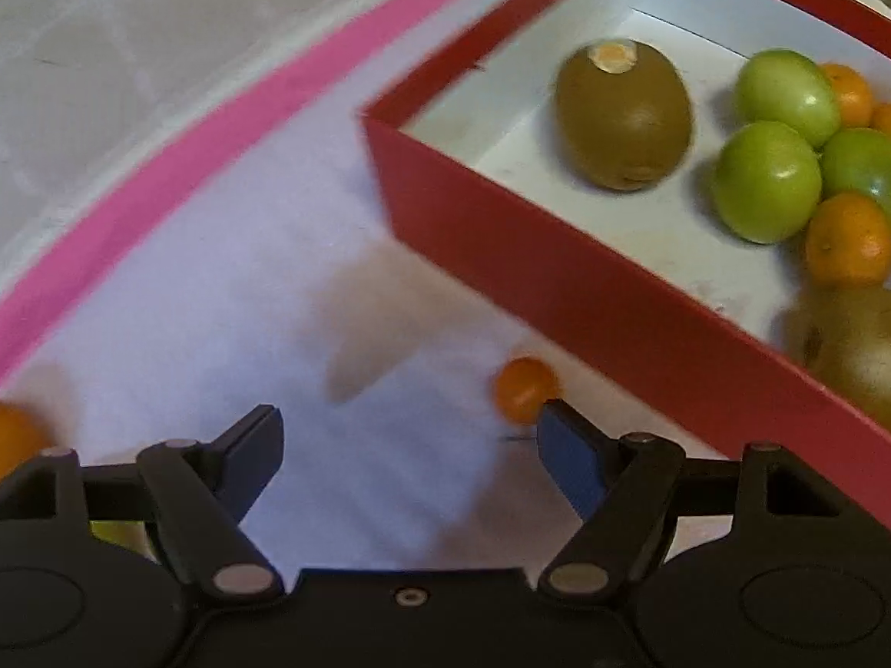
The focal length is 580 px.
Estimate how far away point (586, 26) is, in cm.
27.2
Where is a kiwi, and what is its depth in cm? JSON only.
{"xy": [623, 110], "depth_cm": 20.4}
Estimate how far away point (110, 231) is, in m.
0.245
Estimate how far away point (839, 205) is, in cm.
17.1
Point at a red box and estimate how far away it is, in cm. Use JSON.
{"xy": [687, 360], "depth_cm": 15.0}
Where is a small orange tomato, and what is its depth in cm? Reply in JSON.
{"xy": [524, 384], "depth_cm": 18.4}
